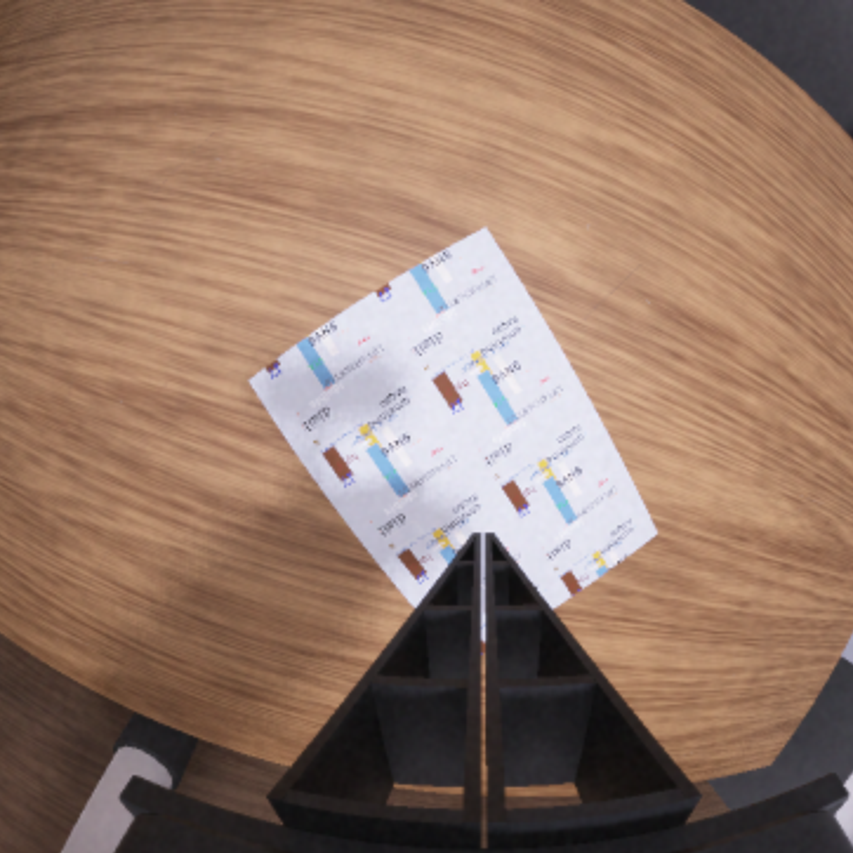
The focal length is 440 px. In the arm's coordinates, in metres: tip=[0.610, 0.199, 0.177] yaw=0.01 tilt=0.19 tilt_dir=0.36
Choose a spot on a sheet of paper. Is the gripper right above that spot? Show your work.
Sheet of paper: at (458, 430)
Going straight down, the gripper lands at: (439, 454)
Offset right in the image: about 0.014 m
Offset up in the image: about 0.018 m
Image right, in the arm's axes = (cos(yaw), sin(yaw)) = (cos(0.01), sin(0.01)) = (1.000, 0.010)
Image up, in the arm's axes = (-sin(yaw), cos(yaw)) = (-0.010, 1.000)
Move = offset right * image right + offset up * image up = 0.014 * (1.000, 0.010) + 0.018 * (-0.010, 1.000) = (0.014, 0.018) m
New position = tip + move = (0.610, 0.199) + (0.014, 0.018) = (0.624, 0.217) m
Distance to move = sqrt(0.014^2 + 0.018^2) = 0.023 m
Lined up (within 0.02 m)? 0.023 >= 0.02, so no
